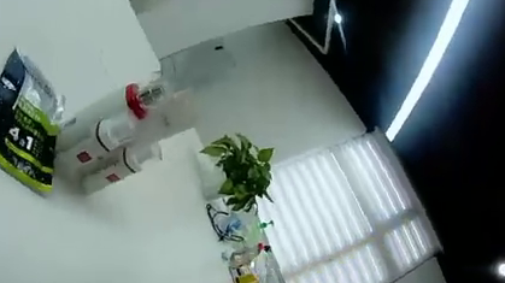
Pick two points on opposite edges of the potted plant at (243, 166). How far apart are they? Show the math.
True size: about 32.0 cm
Edges: (232, 138), (257, 197)
Apparent size = sqrt((257 - 232)^2 + (197 - 138)^2) = 64 px
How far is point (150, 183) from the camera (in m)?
0.534
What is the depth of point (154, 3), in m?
2.152
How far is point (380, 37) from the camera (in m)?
2.323
